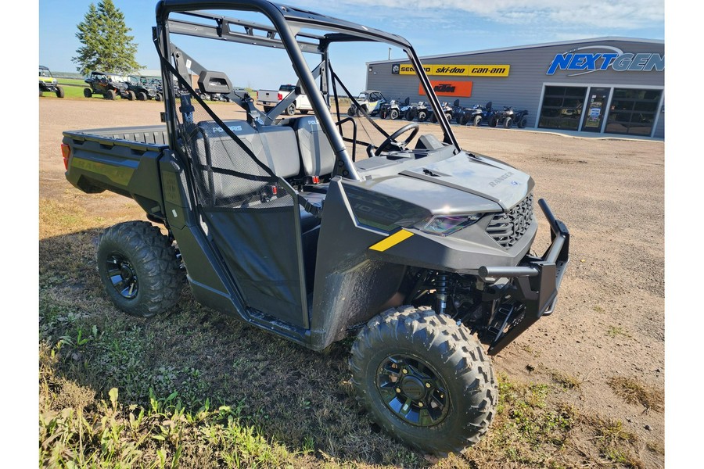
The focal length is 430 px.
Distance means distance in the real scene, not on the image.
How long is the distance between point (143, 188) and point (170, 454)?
5.80 feet

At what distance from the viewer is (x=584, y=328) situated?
350cm

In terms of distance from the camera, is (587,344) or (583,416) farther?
(587,344)

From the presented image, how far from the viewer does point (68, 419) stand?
220 centimetres

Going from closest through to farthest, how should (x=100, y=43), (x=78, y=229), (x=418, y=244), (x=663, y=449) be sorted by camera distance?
1. (x=418, y=244)
2. (x=663, y=449)
3. (x=78, y=229)
4. (x=100, y=43)

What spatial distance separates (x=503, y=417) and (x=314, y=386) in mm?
1131

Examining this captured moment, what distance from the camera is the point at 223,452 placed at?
2158 mm

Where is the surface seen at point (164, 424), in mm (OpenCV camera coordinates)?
(-998, 1010, 2295)

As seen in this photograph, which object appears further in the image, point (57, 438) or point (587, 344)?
point (587, 344)

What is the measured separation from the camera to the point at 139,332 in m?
3.14

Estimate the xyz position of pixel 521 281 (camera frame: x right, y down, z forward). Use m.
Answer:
(0.82, 0.23, 2.09)

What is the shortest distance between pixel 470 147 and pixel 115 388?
45.1 feet

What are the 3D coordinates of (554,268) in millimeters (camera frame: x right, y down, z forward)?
(997, 168, 2125)

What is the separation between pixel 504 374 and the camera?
286cm

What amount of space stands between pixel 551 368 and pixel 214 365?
7.51 feet

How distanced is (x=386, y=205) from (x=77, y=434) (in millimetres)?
1931

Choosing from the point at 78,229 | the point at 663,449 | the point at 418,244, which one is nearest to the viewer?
the point at 418,244

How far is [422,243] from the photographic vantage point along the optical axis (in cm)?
192

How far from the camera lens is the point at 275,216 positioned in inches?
94.5

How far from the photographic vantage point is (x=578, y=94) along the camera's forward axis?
24281 mm

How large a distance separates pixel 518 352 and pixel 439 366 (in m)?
1.42

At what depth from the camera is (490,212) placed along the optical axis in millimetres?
2070
